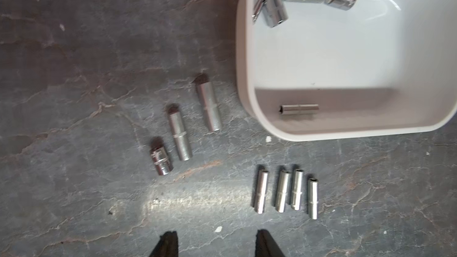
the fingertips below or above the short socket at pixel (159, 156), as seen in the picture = Below.
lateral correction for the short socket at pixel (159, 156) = Left.
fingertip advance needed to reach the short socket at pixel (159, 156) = 11 cm.
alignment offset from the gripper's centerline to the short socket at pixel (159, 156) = Left 6 cm / down 3 cm.
